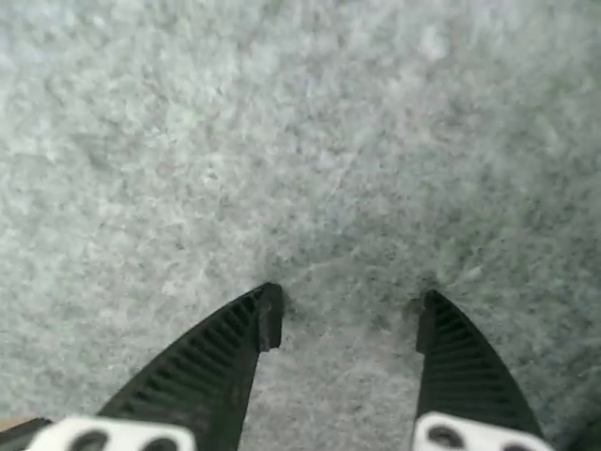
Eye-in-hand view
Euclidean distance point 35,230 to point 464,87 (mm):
139
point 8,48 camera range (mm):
115
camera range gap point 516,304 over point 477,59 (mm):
30
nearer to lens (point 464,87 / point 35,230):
point 464,87
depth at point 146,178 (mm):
130
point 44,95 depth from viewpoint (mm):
120
